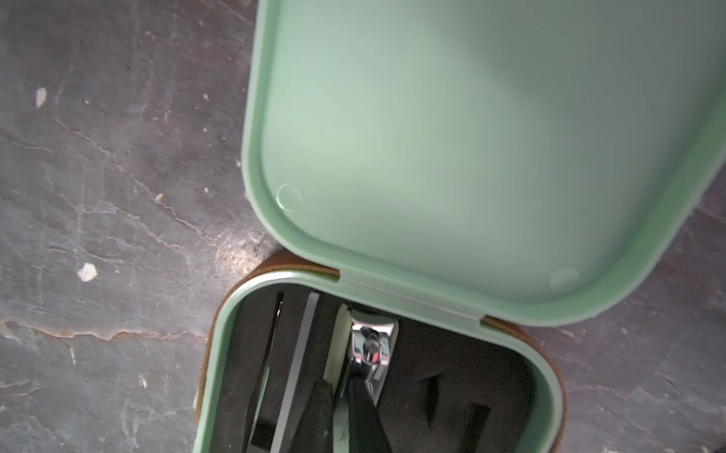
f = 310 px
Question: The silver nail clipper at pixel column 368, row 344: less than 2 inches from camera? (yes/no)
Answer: no

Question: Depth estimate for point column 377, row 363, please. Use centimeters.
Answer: 9.8

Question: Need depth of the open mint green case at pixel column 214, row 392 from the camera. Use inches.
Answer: 3.9

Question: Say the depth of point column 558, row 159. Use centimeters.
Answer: 8.4

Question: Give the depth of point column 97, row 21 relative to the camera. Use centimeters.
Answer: 9.2

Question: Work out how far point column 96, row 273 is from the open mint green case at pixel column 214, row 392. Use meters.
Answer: 0.060

